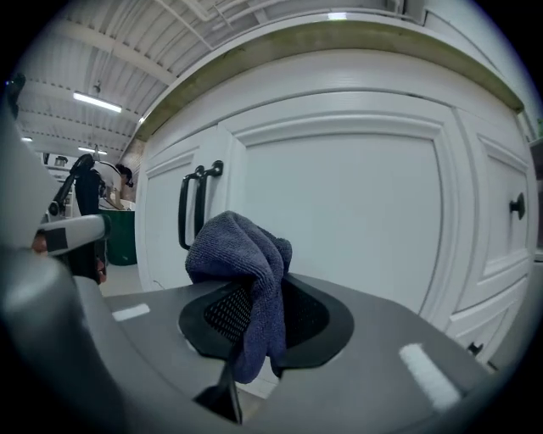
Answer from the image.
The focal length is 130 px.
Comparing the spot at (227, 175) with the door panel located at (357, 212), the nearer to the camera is the door panel located at (357, 212).
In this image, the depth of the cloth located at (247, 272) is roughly 3.2 inches.
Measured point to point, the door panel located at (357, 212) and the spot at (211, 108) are 9.3 inches apart.
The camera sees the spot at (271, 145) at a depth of 4.7 inches.
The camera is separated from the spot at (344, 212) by 3.8 inches.
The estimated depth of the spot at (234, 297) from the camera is 2.9 inches.
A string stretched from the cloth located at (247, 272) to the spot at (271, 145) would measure 4.6 inches.
